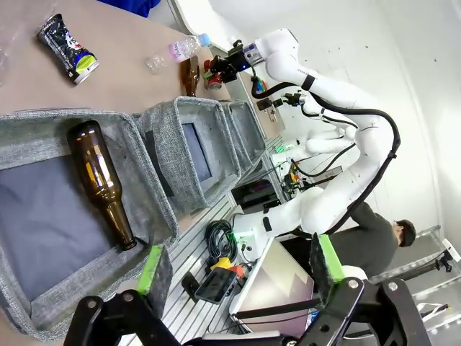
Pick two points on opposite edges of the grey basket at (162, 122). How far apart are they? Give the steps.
True size ≈ 21.5 cm
Edges: (173, 100), (213, 205)
Apparent size = sqrt((213 - 173)^2 + (205 - 100)^2) = 112 px
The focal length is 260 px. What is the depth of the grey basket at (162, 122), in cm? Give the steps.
Distance from the camera = focal length * true size / apparent size = 260 * 21.5 / 112 = 49.9 cm
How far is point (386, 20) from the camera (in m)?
2.390
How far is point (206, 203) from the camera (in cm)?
48.2
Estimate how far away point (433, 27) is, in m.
1.524
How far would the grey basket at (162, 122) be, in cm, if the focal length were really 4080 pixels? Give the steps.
Distance from the camera = focal length * true size / apparent size = 4080 * 21.5 / 112 = 783.2 cm
